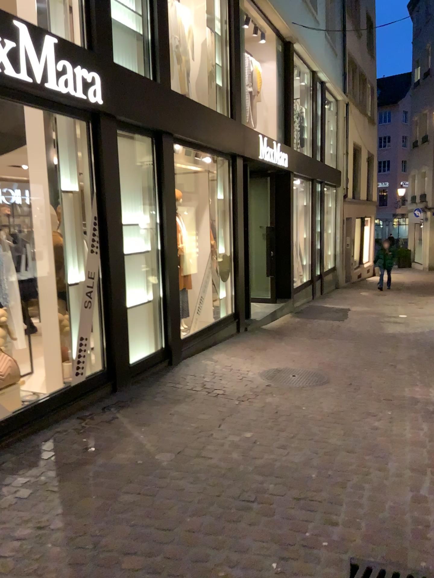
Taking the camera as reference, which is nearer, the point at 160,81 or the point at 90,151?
the point at 90,151

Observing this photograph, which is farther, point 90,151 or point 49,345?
point 49,345

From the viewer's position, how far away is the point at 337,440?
10.9 feet

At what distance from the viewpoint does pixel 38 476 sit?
9.30 feet

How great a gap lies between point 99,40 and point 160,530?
3895mm

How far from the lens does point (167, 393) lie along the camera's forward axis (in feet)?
14.4

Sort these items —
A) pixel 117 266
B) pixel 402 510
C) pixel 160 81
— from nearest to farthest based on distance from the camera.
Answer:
1. pixel 402 510
2. pixel 117 266
3. pixel 160 81

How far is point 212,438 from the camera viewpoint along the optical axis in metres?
3.37

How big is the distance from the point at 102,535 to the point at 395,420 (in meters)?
2.40

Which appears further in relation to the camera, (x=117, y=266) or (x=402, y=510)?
(x=117, y=266)

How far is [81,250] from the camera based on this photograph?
420cm

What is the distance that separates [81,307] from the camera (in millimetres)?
4152

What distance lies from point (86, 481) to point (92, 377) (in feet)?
4.77

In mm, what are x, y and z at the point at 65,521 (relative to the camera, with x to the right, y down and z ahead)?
(-751, 1194, 2398)

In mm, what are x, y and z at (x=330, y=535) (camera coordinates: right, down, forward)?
(542, 1202, 2285)

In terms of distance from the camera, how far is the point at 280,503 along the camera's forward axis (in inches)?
100

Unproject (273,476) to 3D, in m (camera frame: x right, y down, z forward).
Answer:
(0.34, 1.14, 2.83)

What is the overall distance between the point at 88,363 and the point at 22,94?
2.16 meters

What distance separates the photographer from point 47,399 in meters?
3.70

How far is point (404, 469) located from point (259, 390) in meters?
1.72

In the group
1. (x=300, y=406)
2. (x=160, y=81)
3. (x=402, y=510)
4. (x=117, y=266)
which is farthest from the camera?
(x=160, y=81)

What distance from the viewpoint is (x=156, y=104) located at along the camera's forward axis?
4.63m

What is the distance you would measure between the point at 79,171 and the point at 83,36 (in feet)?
3.75
